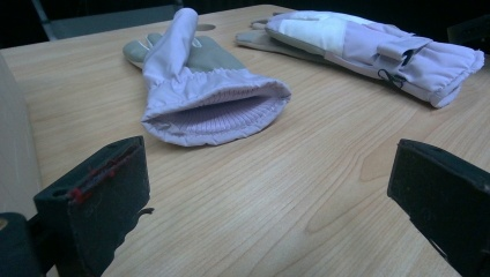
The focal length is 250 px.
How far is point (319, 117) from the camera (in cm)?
23.2
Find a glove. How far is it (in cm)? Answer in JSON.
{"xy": [428, 66], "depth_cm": 24.2}
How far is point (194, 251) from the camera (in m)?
0.130
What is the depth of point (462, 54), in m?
0.244
